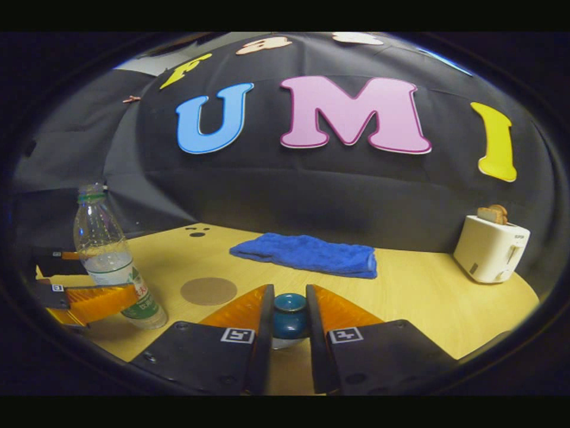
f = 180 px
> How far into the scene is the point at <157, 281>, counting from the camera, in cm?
25.0
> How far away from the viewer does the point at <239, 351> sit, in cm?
4.7
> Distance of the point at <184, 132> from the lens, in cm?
51.3
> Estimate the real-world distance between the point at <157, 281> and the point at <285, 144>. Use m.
0.474
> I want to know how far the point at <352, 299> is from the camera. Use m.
0.242
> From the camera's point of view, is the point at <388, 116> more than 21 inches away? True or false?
false
